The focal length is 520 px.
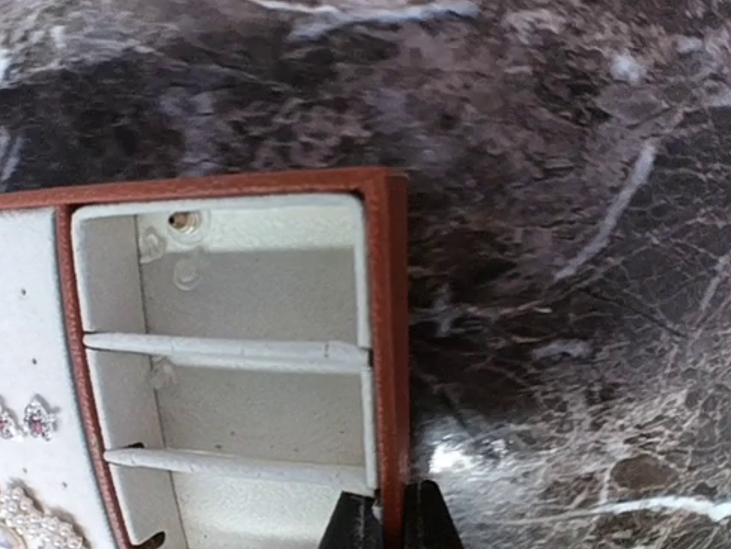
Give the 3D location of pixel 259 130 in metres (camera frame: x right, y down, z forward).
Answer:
(-0.027, -0.037, 0.127)

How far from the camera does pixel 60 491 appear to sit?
3.79 inches

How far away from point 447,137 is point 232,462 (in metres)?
0.087

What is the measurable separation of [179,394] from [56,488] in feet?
0.130

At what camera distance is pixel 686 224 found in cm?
11.1

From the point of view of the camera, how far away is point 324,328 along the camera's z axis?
0.093 m

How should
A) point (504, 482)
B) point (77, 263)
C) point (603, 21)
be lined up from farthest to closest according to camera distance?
point (504, 482), point (603, 21), point (77, 263)

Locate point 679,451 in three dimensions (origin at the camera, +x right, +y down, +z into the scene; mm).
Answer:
(87, 52, 121)

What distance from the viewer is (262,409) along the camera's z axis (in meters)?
0.099

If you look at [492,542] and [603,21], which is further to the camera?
[492,542]

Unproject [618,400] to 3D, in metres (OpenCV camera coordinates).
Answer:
(0.066, 0.034, 0.122)

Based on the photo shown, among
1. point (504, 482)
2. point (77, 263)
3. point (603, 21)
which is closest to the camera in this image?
point (77, 263)

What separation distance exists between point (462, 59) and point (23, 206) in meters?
0.102

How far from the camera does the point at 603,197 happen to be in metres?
0.114

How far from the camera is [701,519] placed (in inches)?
4.84

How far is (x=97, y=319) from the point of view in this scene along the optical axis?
0.290ft

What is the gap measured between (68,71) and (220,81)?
57 millimetres

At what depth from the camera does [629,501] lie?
4.96 inches

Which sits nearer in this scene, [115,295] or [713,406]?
[115,295]

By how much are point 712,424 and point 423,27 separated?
133 mm

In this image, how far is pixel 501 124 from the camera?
11.6 cm

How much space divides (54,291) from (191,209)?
0.034 metres

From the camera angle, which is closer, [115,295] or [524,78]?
[115,295]
